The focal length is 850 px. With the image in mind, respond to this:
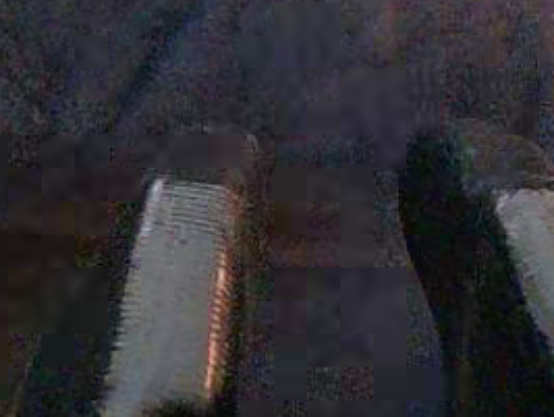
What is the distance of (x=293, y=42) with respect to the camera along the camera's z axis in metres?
0.168

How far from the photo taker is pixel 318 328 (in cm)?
29.1

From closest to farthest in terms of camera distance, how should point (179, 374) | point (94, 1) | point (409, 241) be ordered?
1. point (179, 374)
2. point (409, 241)
3. point (94, 1)

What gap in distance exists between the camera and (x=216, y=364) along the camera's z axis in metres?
0.062

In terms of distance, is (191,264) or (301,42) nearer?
(191,264)

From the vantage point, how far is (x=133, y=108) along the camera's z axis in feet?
0.549

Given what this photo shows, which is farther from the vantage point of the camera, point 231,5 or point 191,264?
point 231,5

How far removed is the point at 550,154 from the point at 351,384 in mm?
145

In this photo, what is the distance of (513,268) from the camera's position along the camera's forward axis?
0.223ft

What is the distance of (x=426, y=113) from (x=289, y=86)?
0.105ft

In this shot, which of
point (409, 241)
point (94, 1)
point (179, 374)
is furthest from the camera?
point (94, 1)

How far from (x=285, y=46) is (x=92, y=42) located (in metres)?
0.038

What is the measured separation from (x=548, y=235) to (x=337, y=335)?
9.04 inches

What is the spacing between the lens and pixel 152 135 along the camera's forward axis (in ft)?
0.562

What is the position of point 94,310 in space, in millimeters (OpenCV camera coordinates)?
(-14, 8, 66)

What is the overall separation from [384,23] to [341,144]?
27mm

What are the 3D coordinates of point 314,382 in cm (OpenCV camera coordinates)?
(1.4, 6.2, 31.4)

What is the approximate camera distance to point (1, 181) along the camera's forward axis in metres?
0.177

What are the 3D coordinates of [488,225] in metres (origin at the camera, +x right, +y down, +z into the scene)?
(0.018, 0.001, 0.073)

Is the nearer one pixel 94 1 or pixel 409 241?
pixel 409 241

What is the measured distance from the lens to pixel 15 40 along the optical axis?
0.156 meters

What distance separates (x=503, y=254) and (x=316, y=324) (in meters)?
0.222

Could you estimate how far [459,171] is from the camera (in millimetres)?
83
